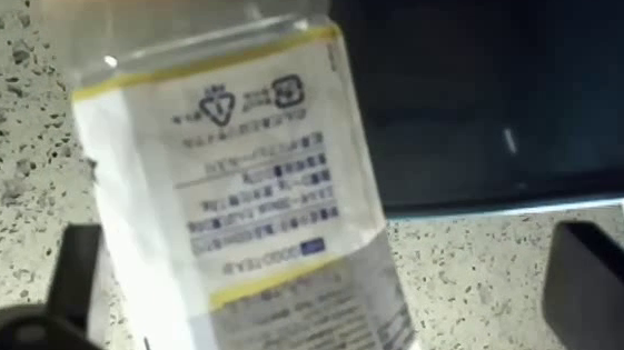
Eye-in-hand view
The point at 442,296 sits 44.0 cm from the camera.
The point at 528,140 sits 18.8 cm from the camera.
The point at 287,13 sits 14.9 cm from the camera.
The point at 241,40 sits 14.5 cm from the camera.
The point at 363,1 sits 22.8 cm from the camera.
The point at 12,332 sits 10.8 cm from the camera.
